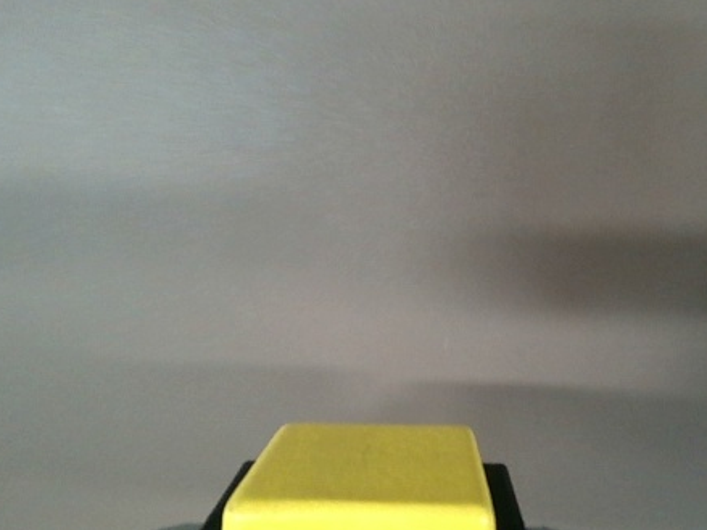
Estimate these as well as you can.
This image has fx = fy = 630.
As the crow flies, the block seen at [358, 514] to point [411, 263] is 11.5 centimetres.
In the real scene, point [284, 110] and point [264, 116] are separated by 0.7 centimetres, point to point.
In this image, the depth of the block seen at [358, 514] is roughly 12.1 centimetres.
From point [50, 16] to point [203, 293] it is 10.9 centimetres.
